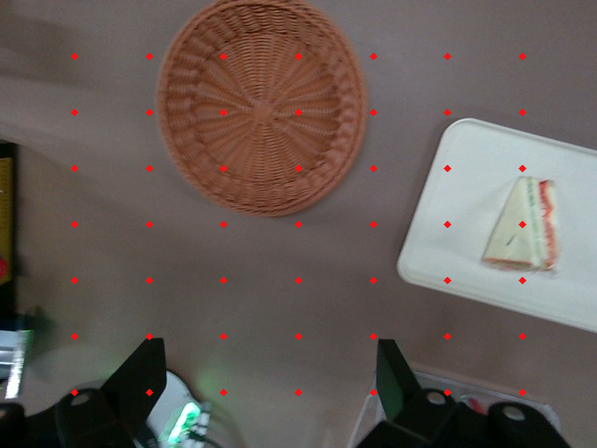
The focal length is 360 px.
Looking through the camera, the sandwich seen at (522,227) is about 545 millimeters away.
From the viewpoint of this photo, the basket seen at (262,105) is 530 millimeters away.
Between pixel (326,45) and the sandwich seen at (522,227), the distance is 393 millimeters.
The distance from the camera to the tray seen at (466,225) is 563 millimeters.
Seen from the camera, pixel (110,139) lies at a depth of 582 millimeters.
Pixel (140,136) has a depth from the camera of 576 millimeters.
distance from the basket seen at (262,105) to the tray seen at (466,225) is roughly 363 millimeters
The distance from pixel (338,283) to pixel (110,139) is 441 millimeters.
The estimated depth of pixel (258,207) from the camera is 540 millimeters.
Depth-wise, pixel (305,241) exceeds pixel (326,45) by 123 millimeters.
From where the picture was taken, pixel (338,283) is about 614 millimeters away.
